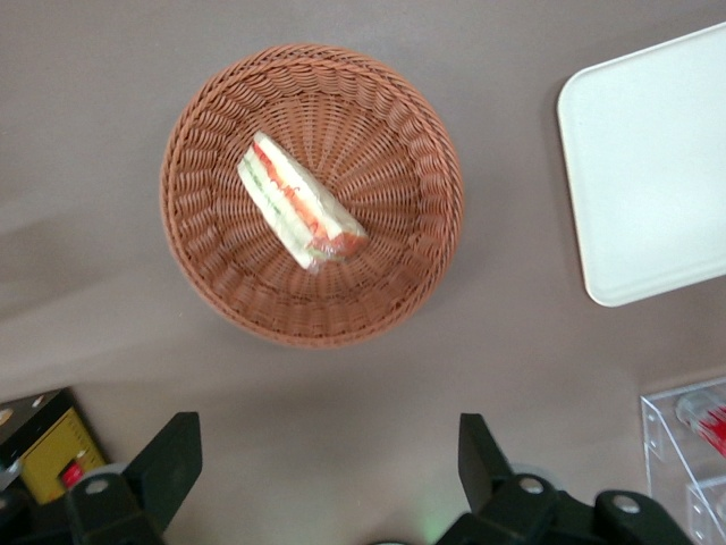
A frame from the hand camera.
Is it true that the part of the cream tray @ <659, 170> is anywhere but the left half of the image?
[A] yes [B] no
A
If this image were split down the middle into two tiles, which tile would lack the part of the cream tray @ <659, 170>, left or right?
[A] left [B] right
A
